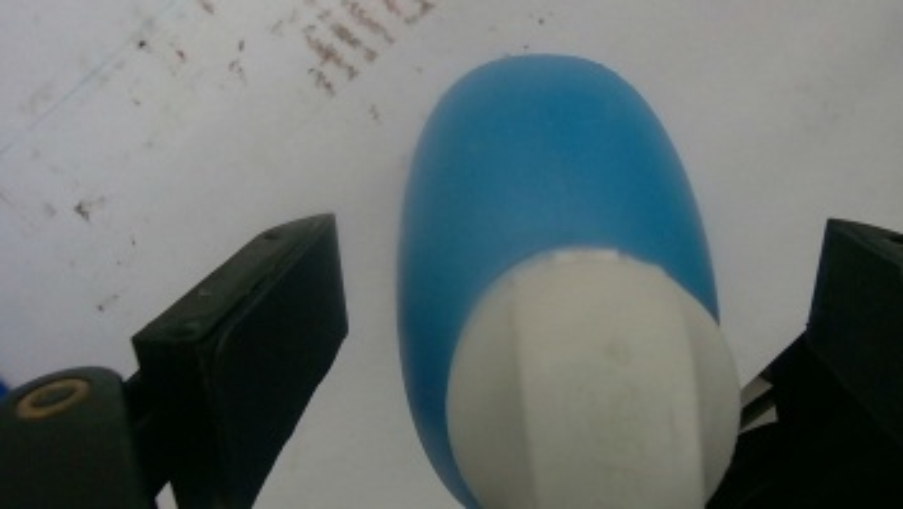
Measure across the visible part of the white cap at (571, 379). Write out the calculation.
Real span ≈ 3.1 cm
Opposite edges: (451, 379), (736, 379)
Span in the image = 736 - 451 = 285 px
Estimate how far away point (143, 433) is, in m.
0.06
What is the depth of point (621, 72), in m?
0.25
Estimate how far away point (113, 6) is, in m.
0.23
